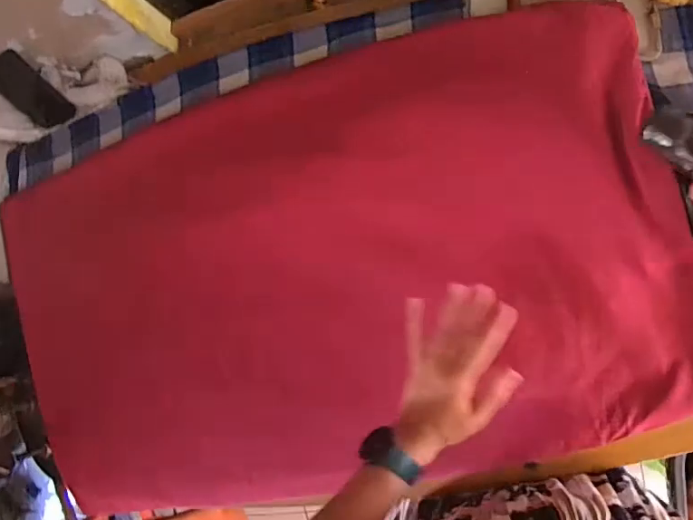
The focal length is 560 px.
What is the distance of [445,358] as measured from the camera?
0.51 meters

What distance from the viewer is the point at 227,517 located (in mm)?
974

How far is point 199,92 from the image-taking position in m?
0.67

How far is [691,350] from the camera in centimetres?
47.7

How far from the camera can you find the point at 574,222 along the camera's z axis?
51.4 cm

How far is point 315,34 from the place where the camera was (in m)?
0.63
